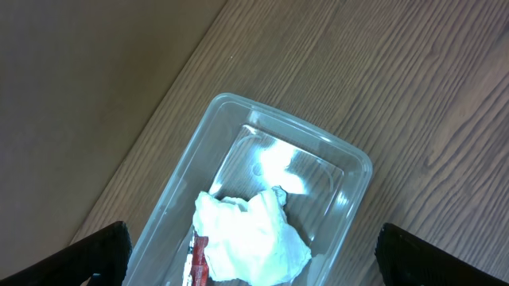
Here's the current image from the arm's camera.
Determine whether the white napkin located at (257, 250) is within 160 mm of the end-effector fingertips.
no
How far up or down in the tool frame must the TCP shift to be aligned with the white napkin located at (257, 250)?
179 mm down
